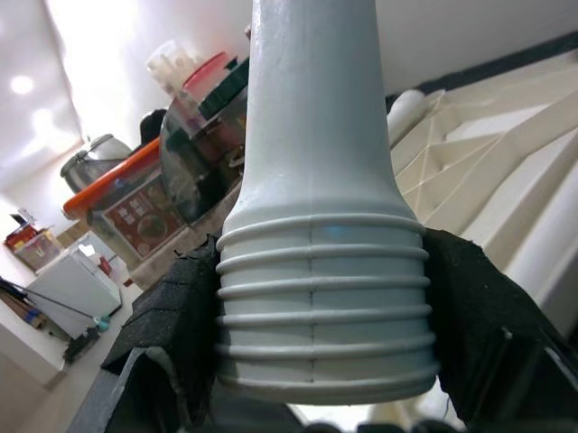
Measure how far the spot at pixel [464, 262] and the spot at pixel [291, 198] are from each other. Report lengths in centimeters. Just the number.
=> 3.8
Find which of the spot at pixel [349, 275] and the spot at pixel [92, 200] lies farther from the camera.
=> spot at pixel [92, 200]
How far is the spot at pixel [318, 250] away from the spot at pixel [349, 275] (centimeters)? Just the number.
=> 0.8
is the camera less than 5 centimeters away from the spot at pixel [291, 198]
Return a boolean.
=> false
